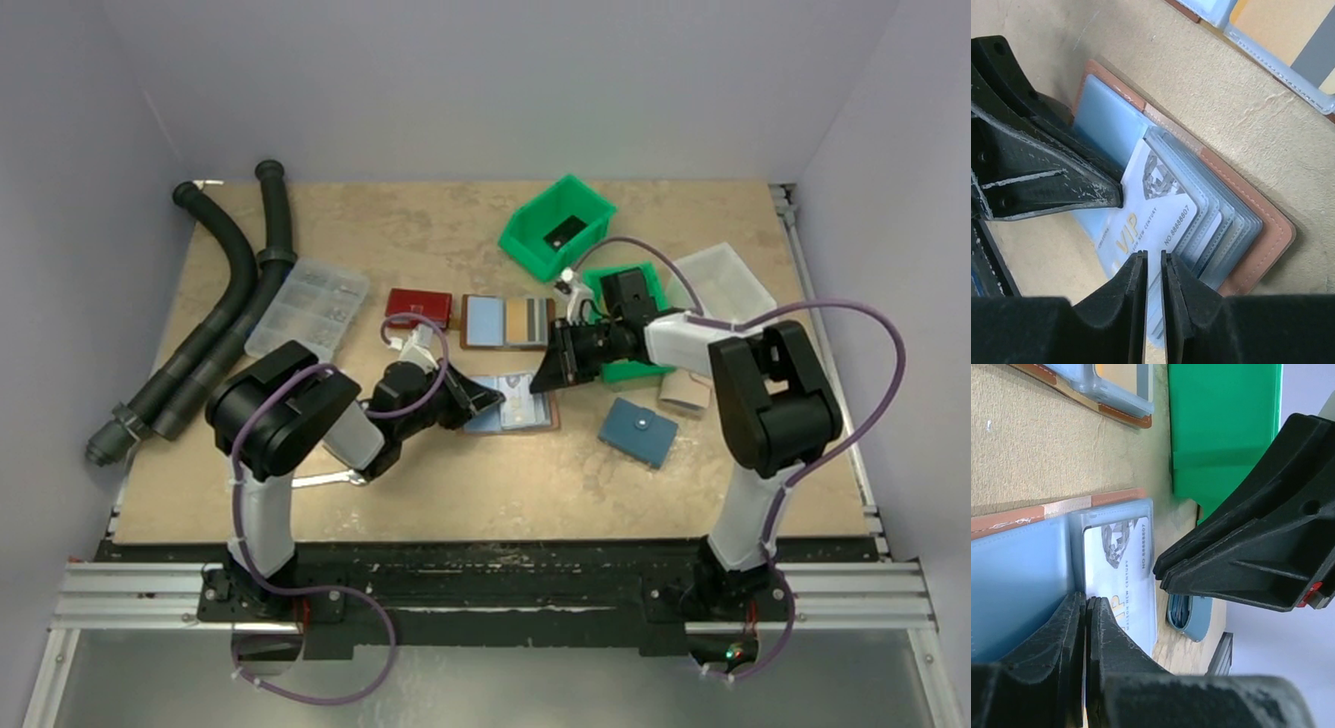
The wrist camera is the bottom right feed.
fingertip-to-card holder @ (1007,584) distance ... 1.9 in
